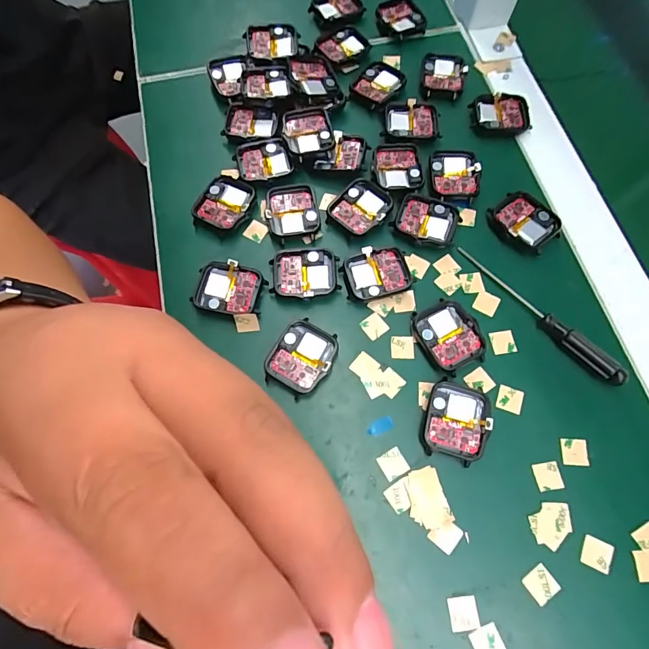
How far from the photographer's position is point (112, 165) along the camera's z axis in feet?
1.877

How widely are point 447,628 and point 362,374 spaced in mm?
145

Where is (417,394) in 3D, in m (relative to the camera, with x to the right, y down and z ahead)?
(0.061, 0.045, 0.256)

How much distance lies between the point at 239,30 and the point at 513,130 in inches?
10.45

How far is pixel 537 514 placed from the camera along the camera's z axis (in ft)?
0.755

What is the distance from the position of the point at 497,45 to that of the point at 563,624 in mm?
439

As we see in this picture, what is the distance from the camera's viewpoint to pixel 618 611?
0.215m

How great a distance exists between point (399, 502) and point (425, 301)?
13.1cm

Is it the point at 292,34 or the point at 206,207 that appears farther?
the point at 292,34

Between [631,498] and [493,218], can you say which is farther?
[493,218]

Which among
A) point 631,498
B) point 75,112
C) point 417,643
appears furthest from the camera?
point 75,112

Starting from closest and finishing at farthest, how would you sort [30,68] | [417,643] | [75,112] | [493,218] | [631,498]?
[417,643] < [631,498] < [493,218] < [30,68] < [75,112]

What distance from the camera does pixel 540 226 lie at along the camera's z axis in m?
0.289

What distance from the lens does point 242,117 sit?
32.6 cm

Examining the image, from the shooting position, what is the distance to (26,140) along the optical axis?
0.527 metres

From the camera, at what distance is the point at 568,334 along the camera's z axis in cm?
25.7

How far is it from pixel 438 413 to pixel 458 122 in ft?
0.784

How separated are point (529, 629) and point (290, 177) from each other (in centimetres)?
32.1

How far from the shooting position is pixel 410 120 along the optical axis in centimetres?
32.7

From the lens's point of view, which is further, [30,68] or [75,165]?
[75,165]

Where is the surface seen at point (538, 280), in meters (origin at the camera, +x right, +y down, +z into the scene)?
(0.152, -0.031, 0.280)

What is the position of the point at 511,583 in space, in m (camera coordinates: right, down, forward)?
(0.104, 0.144, 0.220)

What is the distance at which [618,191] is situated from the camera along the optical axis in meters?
0.739
